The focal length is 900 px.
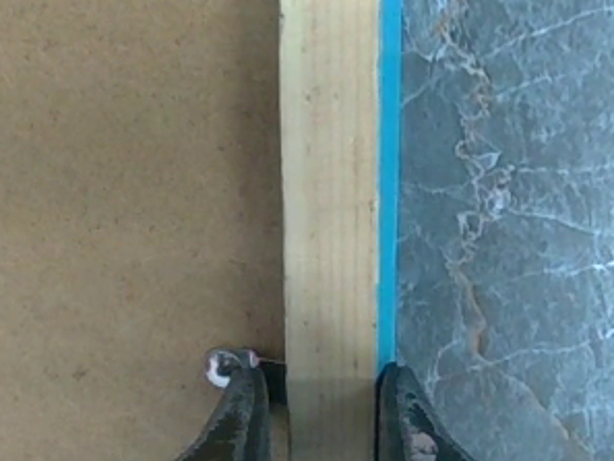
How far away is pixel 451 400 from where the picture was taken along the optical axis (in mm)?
154

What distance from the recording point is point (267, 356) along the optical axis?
15.4 centimetres

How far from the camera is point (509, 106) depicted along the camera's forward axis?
0.139m

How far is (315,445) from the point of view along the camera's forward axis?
145 millimetres

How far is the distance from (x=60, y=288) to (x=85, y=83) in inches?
1.42

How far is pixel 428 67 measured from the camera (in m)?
0.140

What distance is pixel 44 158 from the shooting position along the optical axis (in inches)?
5.91

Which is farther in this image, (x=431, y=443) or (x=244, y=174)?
(x=244, y=174)

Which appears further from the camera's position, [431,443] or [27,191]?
[27,191]

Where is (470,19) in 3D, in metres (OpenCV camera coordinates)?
(0.025, -0.032, 0.137)

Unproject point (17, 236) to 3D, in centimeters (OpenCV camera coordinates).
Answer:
(-4.9, 0.1, 15.5)

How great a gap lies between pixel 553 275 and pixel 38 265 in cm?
8.7

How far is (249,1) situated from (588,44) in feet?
0.169

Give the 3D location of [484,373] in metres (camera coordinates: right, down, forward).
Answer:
(0.031, 0.025, 0.152)

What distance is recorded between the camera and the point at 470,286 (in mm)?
148

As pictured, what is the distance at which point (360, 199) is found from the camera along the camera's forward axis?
13.4cm

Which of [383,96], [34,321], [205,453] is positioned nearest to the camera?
[205,453]

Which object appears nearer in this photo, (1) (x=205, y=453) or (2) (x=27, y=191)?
(1) (x=205, y=453)

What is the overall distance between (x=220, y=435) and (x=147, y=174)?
0.055 metres

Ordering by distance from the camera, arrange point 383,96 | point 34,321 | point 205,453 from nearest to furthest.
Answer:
point 205,453, point 383,96, point 34,321

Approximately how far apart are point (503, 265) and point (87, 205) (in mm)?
70

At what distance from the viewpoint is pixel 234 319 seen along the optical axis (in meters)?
0.153

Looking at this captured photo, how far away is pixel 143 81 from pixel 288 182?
0.030 m
